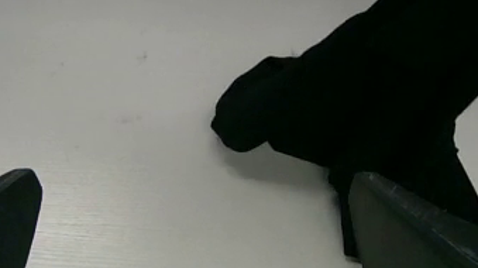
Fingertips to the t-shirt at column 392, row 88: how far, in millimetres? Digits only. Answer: 351
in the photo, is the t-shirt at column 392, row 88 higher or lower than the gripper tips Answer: higher
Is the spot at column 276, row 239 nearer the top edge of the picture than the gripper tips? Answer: no
